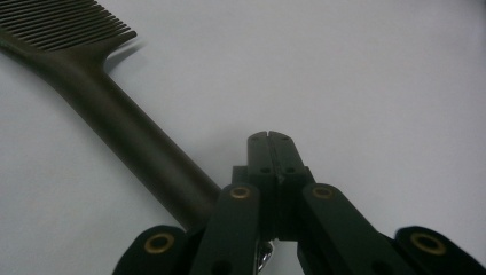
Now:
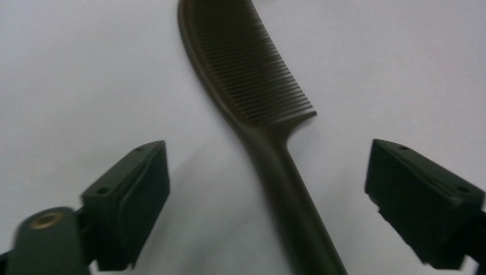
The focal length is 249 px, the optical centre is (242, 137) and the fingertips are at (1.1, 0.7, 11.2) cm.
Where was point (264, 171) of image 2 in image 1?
[76, 99]
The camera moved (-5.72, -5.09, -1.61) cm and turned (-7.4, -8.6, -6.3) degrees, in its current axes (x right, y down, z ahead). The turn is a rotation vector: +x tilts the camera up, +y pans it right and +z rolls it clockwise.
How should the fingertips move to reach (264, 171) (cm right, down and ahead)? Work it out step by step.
Match in image 1: (76, 99)
Lens distortion: small
Without the rotation = (76, 99) rotated by (7.4, 8.6, 6.3) degrees = (128, 54)
Parallax in x = 128 − 264 = -136 px
Pixels from centre = 128 − 242 = -114 px
Depth = (focal length × move right − pixels from centre × move ahead) ÷ parallax = (249 × (-5.72) − (-114) × (-1.61)) ÷ (-136) = (-1424.28 − 183.54) ÷ (-136) = -1607.82 ÷ (-136) = 11.8 cm
Right of the camera = (x − centre x) × depth ÷ focal length = (264 − 242) × 11.8 ÷ 249 = 1.0 cm
Down from the camera = (y − centre y) × depth ÷ focal length = (171 − 137) × 11.8 ÷ 249 = 1.6 cm
From the fingertips = (right, down, depth) − fingertips = (1.0, 1.6, 11.8) − (1.1, 0.7, 11.2) = (-0.1, 0.9, 0.6) cm
Is that point where the fingertips would close? maybe
